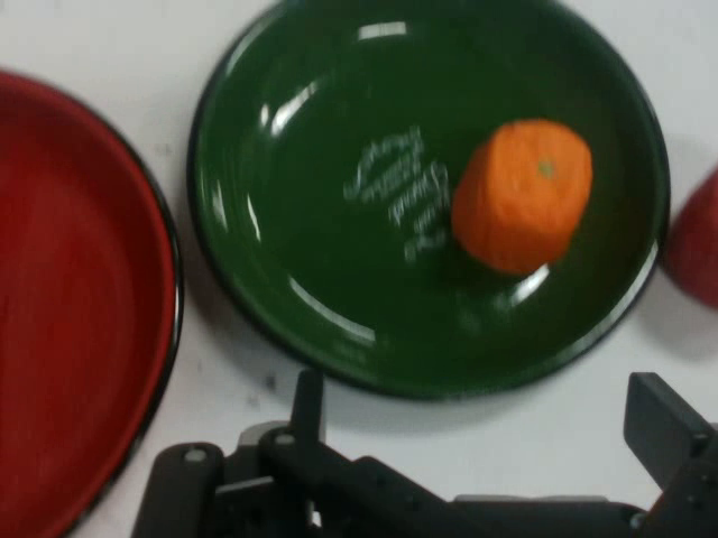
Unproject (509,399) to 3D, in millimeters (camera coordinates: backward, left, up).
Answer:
(-310, -68, -60)

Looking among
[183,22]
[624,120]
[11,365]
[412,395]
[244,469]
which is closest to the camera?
[244,469]

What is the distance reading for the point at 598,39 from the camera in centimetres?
33.8

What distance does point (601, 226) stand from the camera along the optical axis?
1.083ft

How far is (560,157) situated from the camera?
29.2cm

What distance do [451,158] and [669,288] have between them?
0.401ft

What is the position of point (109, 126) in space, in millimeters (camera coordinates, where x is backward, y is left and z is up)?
(-311, 114, 65)

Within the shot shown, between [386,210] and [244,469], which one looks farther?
[386,210]

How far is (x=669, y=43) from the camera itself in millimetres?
376

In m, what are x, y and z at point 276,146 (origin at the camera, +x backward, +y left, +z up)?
(-0.340, 0.042, 0.061)

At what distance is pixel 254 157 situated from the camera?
33.3 cm

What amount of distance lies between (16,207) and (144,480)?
5.66 inches

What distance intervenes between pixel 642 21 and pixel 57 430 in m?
0.364

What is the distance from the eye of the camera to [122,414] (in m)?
0.288

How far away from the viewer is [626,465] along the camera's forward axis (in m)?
0.301

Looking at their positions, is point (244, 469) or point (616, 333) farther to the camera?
point (616, 333)

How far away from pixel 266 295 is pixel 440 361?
0.273 feet

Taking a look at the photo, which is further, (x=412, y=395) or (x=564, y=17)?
(x=564, y=17)

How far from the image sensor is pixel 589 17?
0.380 meters

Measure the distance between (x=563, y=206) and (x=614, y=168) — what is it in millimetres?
66

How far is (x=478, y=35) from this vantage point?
0.359m

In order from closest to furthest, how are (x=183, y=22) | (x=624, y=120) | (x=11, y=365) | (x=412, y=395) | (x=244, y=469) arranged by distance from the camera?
(x=244, y=469)
(x=412, y=395)
(x=11, y=365)
(x=624, y=120)
(x=183, y=22)
